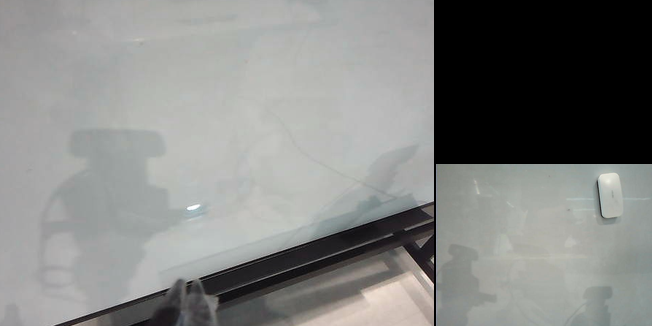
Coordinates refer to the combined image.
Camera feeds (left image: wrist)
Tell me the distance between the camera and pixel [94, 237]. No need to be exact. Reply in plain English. About 402 mm from the camera.
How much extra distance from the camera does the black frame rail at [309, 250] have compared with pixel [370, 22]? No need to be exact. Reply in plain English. Roughly 333 mm.
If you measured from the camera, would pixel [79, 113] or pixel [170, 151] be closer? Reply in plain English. Going with pixel [79, 113].
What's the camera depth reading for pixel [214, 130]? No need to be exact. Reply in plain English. It's roughly 354 mm from the lens.
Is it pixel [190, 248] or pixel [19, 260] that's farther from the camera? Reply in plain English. Pixel [190, 248], I'd say.
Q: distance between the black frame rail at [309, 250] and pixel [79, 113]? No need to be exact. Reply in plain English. approx 531 mm
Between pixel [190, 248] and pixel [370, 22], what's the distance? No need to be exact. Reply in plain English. Just about 374 mm.
